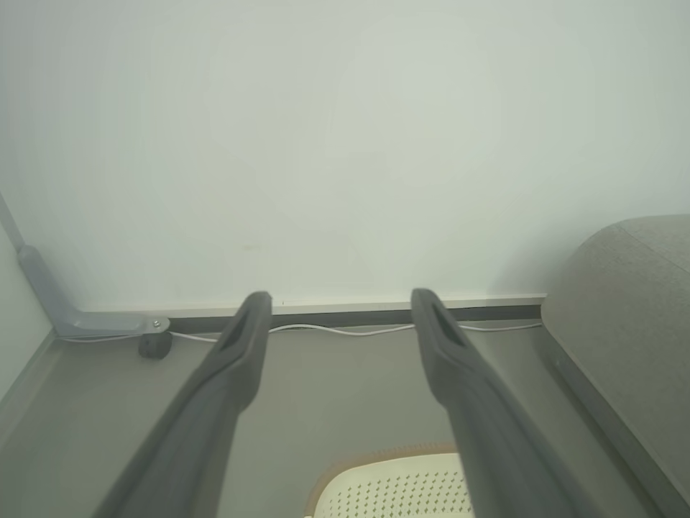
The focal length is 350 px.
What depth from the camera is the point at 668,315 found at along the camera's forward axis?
439 mm

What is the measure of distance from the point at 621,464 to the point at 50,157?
1.062 m

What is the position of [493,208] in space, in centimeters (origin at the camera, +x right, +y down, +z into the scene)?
(29.5, -10.0, 68.8)

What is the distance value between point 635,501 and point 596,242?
0.418 metres

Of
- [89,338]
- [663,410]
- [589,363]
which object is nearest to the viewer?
[663,410]

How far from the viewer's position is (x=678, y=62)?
0.559 m

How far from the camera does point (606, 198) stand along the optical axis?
701 millimetres

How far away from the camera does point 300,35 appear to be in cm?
49.5

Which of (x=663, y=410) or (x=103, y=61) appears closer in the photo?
(x=663, y=410)

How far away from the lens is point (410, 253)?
729mm

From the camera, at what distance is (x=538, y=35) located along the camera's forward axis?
1.710ft

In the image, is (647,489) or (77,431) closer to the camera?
(647,489)

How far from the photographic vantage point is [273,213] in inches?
25.41

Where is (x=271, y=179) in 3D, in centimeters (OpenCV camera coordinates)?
(-12.4, -13.6, 61.0)

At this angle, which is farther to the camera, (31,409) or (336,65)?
(31,409)

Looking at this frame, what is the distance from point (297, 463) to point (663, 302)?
0.580 m

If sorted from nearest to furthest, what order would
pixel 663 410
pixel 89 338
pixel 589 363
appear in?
pixel 663 410 → pixel 589 363 → pixel 89 338

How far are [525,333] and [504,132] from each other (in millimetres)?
481

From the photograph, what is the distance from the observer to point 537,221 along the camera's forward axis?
28.25 inches

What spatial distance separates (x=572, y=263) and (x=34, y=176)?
3.055 feet

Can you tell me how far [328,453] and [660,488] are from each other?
484 millimetres

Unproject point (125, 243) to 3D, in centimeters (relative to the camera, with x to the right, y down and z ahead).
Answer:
(-40.3, -2.9, 64.8)

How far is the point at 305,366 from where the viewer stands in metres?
0.712
